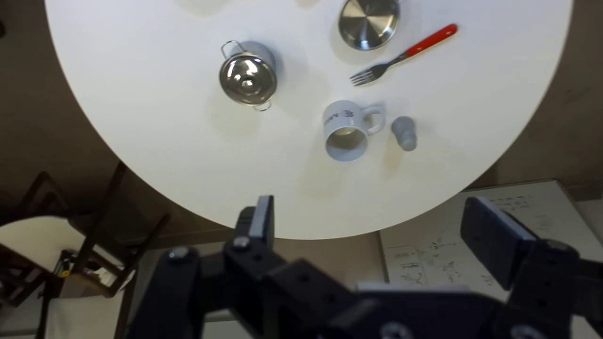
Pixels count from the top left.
Query: How wide does the hand have to open to take the silver pot at pixel (248, 74)? Measure in inches.
Result: 3.6
Query: I want to know how far the silver pot at pixel (248, 74) is from the camera. Measure in inches.
Result: 21.8
